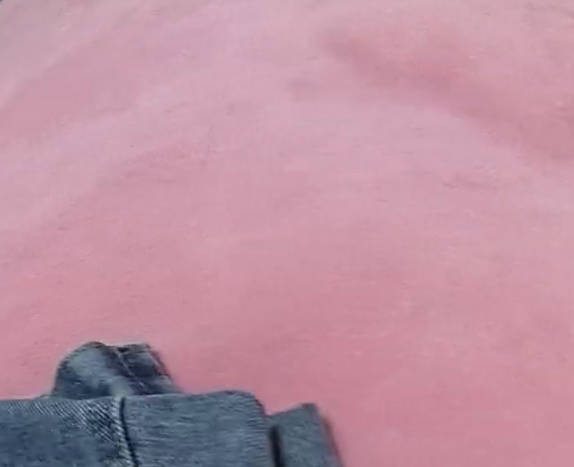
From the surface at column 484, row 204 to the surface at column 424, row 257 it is 3.1 cm.
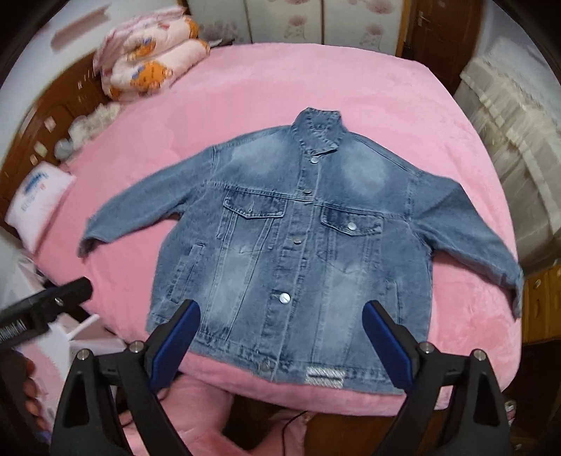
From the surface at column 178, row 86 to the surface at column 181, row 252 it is 101.1 cm.
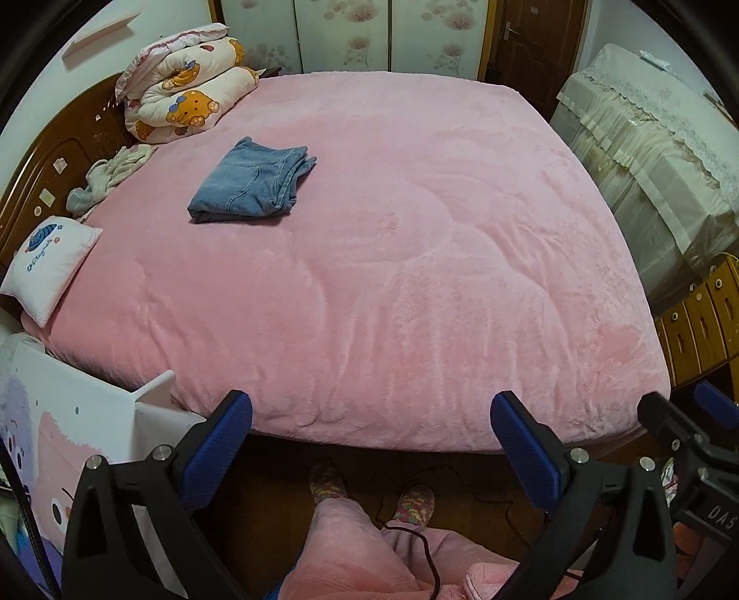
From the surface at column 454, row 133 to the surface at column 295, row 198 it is 59.6 cm.
